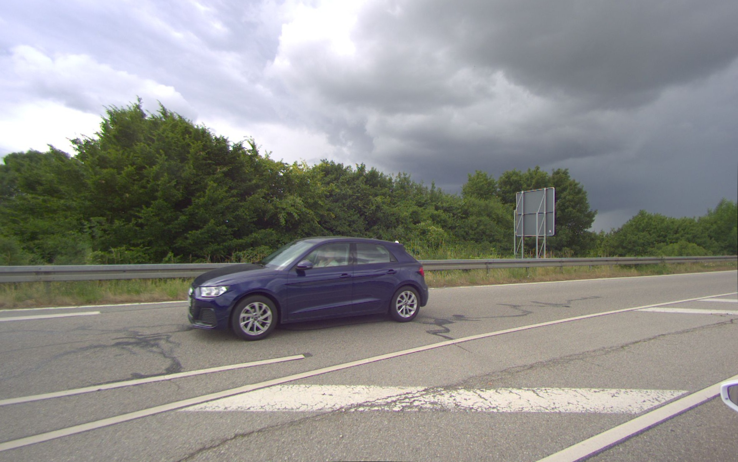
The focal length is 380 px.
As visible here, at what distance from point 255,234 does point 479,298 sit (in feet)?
32.1

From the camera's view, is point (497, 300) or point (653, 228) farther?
point (653, 228)

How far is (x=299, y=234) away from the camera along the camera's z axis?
18395mm

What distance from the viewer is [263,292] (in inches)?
236

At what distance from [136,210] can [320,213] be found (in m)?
9.95

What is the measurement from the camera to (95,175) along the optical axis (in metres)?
13.0

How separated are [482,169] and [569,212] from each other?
8.45m

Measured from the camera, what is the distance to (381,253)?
6951mm

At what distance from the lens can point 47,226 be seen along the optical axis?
1303 cm

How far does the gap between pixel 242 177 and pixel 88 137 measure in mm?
6139

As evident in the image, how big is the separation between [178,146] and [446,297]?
1273 centimetres

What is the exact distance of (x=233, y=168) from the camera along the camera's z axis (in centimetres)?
1701

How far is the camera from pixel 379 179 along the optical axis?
27213mm

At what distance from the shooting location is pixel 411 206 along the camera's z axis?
23892mm

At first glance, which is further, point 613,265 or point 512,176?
point 512,176

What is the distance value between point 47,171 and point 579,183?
3456 centimetres

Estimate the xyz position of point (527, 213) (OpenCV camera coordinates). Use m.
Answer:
(7.22, -0.91, 17.57)

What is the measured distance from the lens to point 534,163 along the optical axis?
33.9 meters

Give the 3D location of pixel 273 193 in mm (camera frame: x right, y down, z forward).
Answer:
(-4873, -1894, 18764)

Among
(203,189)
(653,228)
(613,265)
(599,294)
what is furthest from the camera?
(653,228)

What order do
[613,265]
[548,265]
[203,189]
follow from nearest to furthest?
[203,189] → [548,265] → [613,265]

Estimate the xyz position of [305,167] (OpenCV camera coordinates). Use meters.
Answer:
(-3.47, -3.32, 19.82)

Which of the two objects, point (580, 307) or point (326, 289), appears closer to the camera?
point (326, 289)
